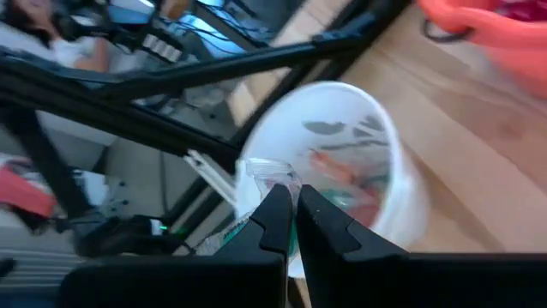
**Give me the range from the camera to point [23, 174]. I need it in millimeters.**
Around 2755 millimeters

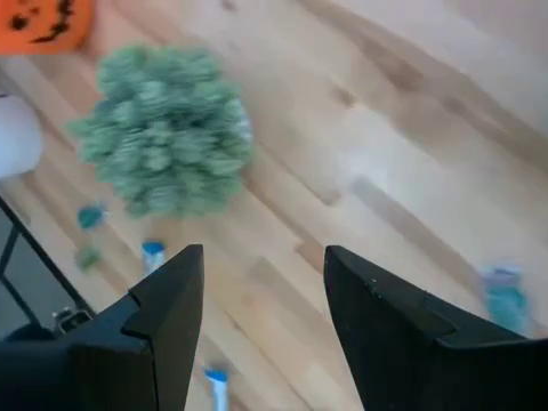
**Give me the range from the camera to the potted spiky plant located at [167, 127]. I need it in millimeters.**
Around 255 millimeters

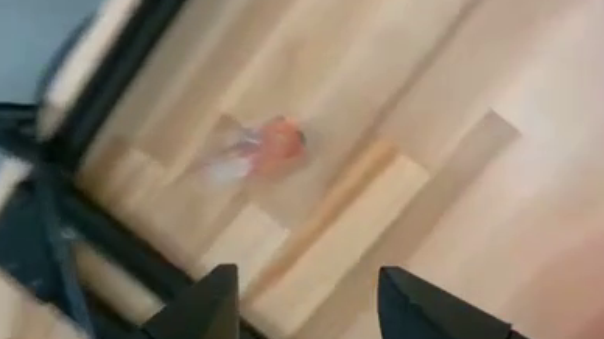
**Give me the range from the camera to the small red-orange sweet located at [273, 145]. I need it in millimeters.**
Around 313 millimeters

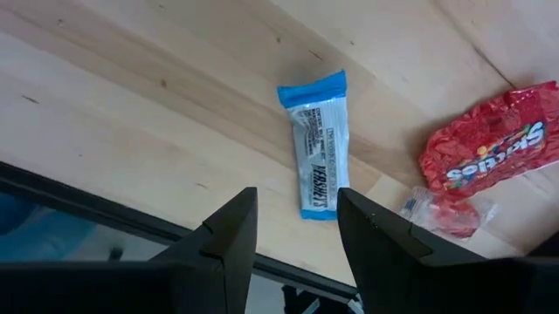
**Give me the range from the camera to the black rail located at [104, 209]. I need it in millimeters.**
Around 168 millimeters

